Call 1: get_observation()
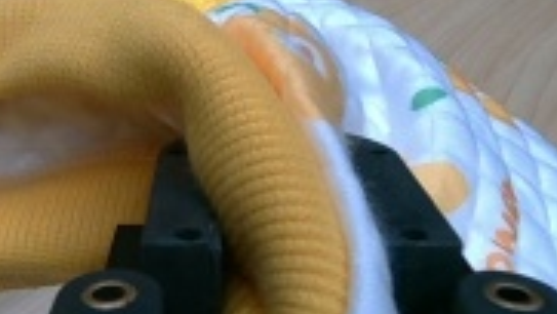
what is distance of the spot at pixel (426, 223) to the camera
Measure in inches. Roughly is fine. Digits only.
3
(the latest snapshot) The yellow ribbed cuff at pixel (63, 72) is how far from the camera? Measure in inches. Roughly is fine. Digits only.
4
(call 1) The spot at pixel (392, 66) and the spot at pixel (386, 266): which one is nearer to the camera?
spot at pixel (386, 266)
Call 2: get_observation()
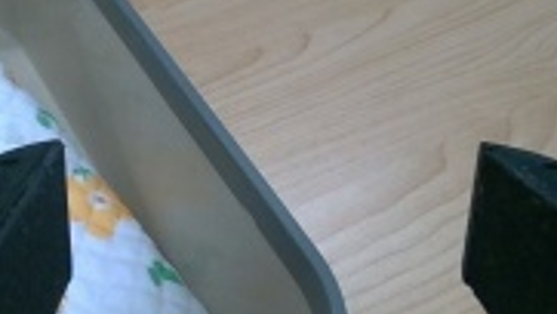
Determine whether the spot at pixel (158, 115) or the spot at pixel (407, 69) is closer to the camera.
spot at pixel (158, 115)
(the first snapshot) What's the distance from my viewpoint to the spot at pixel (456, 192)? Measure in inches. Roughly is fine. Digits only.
5
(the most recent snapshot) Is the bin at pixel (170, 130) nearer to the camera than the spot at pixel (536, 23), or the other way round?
bin at pixel (170, 130)
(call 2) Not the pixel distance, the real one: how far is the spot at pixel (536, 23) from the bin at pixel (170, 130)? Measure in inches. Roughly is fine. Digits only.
12
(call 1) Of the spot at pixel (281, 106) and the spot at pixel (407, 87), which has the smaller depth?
spot at pixel (281, 106)
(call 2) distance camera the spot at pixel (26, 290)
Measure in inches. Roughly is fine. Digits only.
3
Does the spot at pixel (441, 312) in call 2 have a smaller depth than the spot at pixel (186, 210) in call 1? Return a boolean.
False
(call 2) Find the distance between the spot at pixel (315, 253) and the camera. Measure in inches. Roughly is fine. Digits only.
7
